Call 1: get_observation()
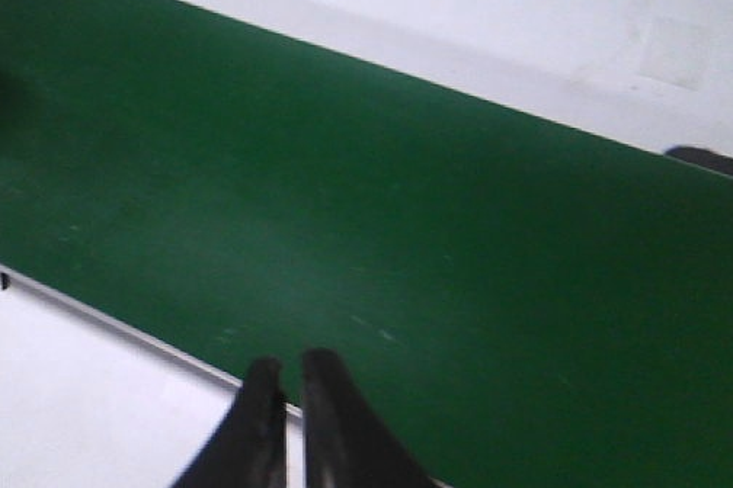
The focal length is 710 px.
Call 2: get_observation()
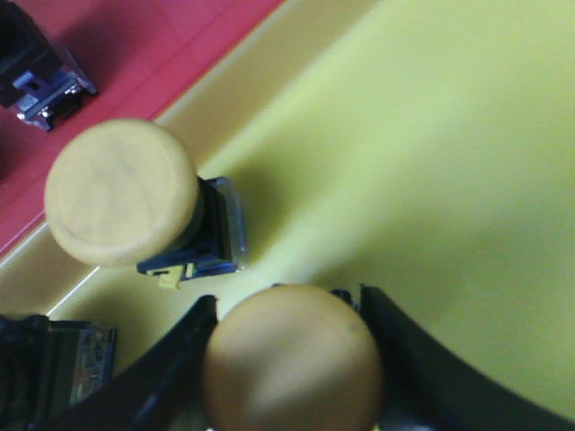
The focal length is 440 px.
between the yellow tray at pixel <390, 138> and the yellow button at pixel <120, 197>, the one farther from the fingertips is the yellow tray.
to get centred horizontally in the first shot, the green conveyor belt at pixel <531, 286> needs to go left.
